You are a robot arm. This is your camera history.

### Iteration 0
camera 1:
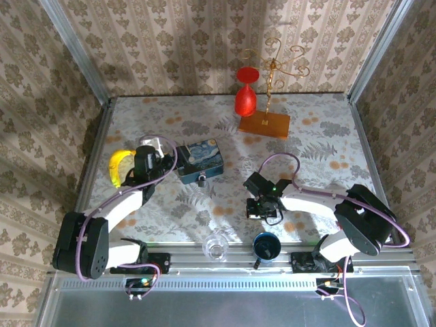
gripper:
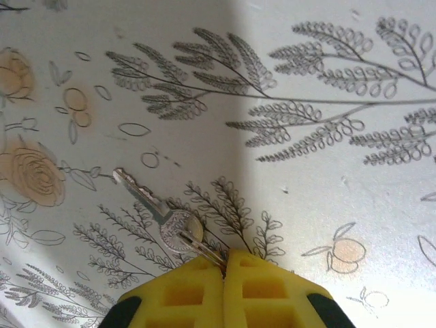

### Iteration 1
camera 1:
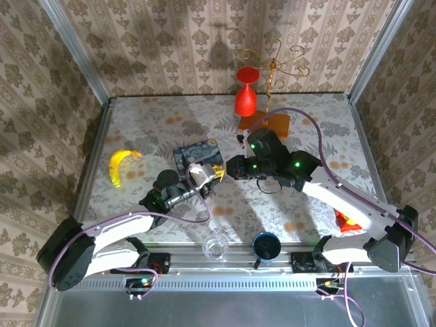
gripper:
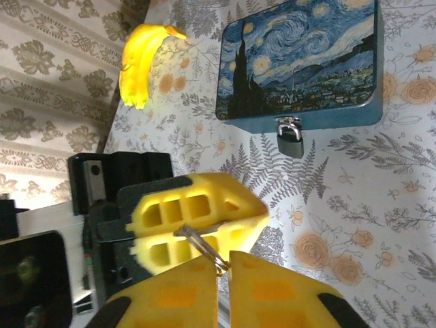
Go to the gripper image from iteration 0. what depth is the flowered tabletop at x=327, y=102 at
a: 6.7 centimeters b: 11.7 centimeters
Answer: a
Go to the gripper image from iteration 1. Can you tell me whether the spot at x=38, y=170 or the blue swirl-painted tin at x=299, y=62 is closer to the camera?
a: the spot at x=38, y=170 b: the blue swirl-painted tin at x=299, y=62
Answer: b
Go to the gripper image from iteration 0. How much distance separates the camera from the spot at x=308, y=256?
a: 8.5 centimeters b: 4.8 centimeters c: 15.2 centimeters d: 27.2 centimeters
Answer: a
